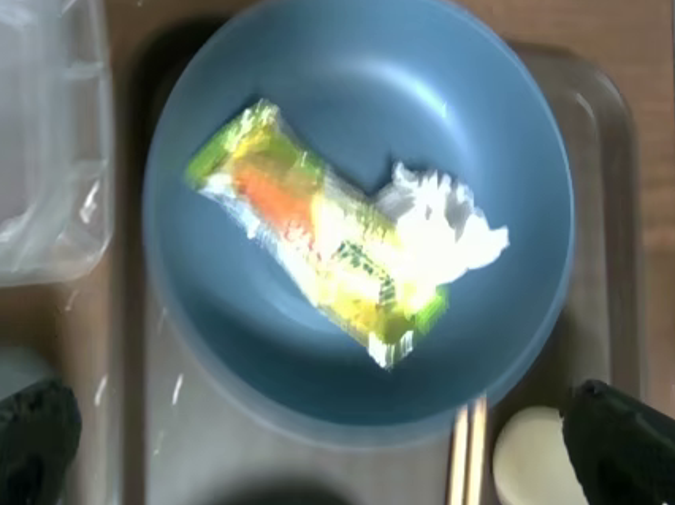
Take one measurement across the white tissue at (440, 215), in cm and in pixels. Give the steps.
Real size ≈ 5.8 cm
Endpoints: (414, 172), (472, 268)
Size in pixels = √((472 - 414)² + (268 - 172)²) = 112 px
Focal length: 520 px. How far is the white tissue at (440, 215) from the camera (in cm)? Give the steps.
Depth = focal length · real size / size in pixels = 520 · 5.8 / 112 = 26.9 cm
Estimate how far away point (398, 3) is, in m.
0.23
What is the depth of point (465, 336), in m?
0.26
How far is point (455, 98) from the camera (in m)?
0.27
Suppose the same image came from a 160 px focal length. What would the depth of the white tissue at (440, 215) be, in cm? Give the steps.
Depth = focal length · real size / size in pixels = 160 · 5.8 / 112 = 8.3 cm
